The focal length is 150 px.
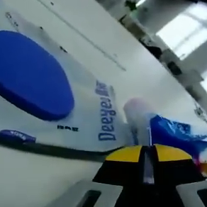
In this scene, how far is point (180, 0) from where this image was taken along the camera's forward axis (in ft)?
12.072

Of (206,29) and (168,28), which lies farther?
(168,28)

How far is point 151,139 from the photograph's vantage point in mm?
135

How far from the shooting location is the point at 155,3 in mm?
4769

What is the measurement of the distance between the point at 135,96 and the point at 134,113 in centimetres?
15.3

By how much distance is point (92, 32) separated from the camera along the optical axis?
0.338 metres

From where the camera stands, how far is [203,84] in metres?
2.193

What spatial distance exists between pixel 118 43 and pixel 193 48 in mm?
3029

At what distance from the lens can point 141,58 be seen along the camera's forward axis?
1.901 feet

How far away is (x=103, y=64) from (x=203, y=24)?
146.65 inches

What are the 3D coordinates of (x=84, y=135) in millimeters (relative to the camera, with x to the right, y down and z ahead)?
(-17, 27, 127)

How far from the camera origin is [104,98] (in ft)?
0.560

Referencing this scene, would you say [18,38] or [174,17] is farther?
[174,17]

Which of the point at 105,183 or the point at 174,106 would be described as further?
the point at 174,106

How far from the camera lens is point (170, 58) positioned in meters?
2.510

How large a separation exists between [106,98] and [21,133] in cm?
10.6

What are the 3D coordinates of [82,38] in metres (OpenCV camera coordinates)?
(-0.046, -0.122, 0.274)
